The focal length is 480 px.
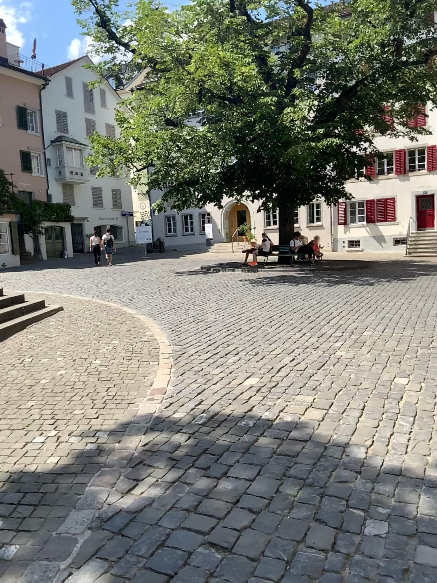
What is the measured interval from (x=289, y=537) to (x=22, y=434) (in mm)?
2288

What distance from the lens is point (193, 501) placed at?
2699mm

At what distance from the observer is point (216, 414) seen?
392 centimetres

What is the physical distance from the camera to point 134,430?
12.1ft

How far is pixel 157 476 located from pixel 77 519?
0.56m

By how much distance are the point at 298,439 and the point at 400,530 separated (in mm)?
1111

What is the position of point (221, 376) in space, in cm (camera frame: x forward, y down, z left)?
(483, 86, -1)

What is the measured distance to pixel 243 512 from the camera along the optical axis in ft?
8.38

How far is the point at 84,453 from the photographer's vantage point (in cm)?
336

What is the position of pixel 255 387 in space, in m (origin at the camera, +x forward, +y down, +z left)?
(4.49, 0.90, -0.33)

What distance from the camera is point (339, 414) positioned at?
12.5 ft

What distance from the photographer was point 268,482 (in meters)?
2.84

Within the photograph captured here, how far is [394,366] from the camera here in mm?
4789

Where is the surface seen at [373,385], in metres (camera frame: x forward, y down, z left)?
(4.38, 0.86, -1.39)

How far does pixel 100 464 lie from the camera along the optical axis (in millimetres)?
3193

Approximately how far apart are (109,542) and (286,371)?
278cm
